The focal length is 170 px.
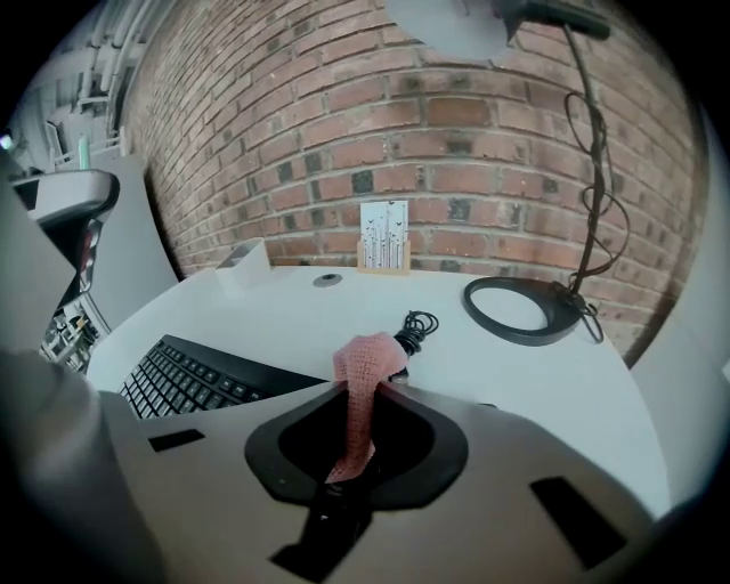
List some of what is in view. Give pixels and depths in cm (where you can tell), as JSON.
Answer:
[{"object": "cloth", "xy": [365, 363], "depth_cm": 9.8}, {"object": "keyboard", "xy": [194, 376]}]

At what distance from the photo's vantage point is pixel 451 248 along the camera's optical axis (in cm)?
31.2

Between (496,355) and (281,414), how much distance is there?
195 mm

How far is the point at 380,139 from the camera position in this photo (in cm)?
24.5

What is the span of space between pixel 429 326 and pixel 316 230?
1.091ft

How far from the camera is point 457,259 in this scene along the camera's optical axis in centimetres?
31.9

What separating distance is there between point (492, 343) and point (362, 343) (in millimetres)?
156

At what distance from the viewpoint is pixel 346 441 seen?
0.288 ft

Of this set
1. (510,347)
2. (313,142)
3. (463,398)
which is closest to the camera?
(463,398)

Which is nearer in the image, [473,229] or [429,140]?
[429,140]

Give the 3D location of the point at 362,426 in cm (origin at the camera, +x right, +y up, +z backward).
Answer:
(0.0, -7.9, -9.0)

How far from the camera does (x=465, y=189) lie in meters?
0.25

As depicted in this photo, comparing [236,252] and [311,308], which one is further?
[236,252]

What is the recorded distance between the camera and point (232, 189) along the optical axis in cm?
38.9

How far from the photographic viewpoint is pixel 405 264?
31.5 cm

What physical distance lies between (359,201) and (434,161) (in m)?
0.16

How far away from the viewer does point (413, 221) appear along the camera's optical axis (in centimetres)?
31.0

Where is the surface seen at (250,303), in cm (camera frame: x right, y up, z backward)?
(-21.5, -1.6, -29.6)
